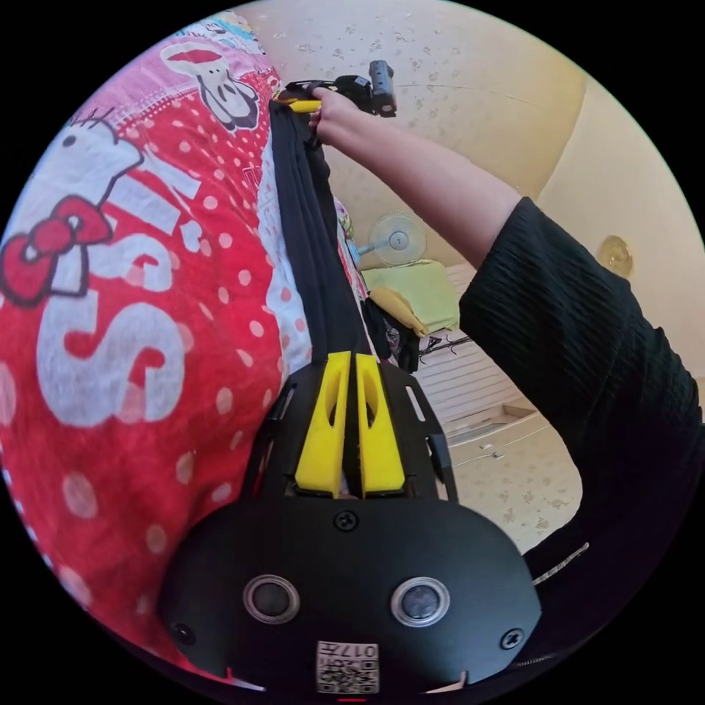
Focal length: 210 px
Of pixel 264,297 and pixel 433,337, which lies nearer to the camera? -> pixel 264,297
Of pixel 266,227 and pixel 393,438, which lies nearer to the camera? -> pixel 393,438
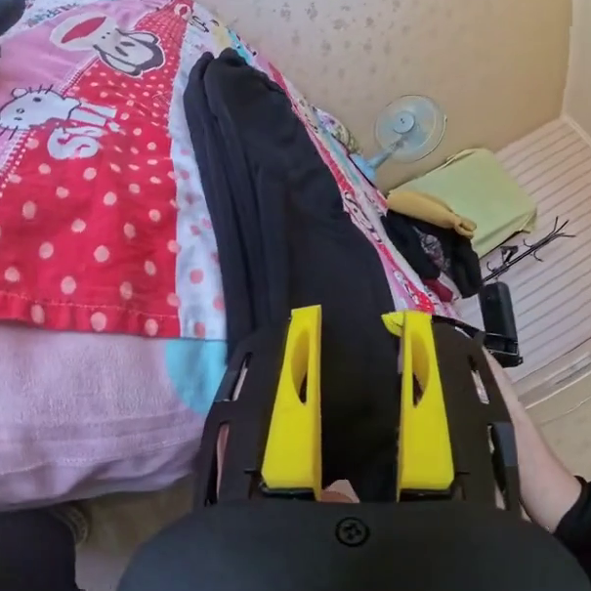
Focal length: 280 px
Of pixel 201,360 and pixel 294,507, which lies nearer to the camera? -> pixel 294,507
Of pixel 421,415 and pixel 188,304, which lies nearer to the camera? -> pixel 421,415
